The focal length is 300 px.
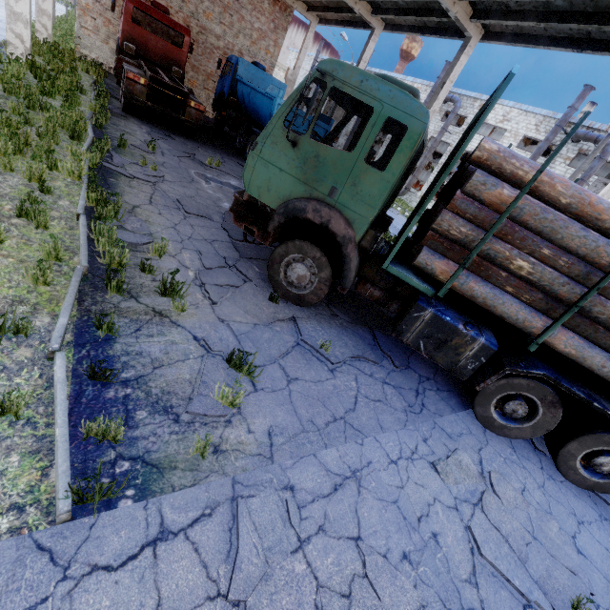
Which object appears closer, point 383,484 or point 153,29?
point 383,484

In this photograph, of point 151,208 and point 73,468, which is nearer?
point 73,468

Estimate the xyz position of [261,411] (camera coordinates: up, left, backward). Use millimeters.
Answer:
(-1252, 511, -3594)

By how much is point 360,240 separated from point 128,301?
3.57 meters

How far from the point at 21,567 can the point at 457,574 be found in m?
3.67

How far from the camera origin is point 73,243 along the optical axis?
14.7ft

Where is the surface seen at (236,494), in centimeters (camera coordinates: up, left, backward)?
(-171, 62, -276)

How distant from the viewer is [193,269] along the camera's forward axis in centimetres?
532

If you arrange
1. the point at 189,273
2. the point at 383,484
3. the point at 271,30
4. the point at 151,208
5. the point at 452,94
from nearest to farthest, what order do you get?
1. the point at 383,484
2. the point at 189,273
3. the point at 151,208
4. the point at 271,30
5. the point at 452,94

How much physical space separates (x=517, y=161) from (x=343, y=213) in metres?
2.29

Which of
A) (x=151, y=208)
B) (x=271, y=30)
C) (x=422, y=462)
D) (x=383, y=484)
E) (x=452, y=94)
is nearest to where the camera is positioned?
(x=383, y=484)

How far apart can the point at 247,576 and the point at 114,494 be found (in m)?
1.18

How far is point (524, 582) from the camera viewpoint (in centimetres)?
328

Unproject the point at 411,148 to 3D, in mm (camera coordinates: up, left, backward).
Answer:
(2171, -1471, -4223)

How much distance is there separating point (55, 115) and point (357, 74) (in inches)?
309

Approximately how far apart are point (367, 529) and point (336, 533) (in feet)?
1.21

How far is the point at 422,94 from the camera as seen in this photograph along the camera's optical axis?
110 ft

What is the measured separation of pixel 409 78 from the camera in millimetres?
34844

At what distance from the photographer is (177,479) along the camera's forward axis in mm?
2643

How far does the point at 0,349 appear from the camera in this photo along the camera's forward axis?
2.85m

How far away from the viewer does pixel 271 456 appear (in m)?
3.20

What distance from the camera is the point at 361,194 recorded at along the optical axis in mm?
4621

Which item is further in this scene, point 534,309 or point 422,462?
point 534,309
